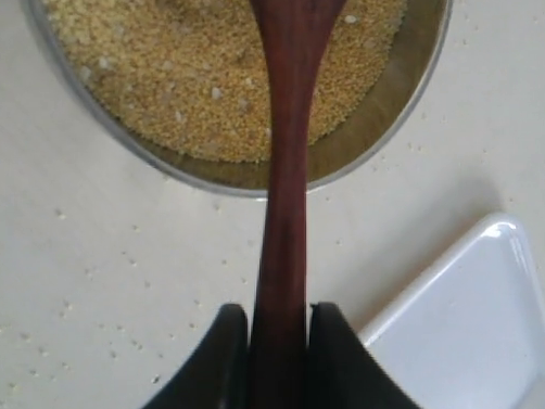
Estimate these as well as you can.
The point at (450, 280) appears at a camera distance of 320 millimeters.
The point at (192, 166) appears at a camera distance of 165 millimeters.
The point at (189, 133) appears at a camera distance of 169 millimeters.
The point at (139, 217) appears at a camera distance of 212 millimeters.
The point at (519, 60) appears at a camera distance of 311 millimeters.
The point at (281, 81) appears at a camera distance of 112 millimeters.
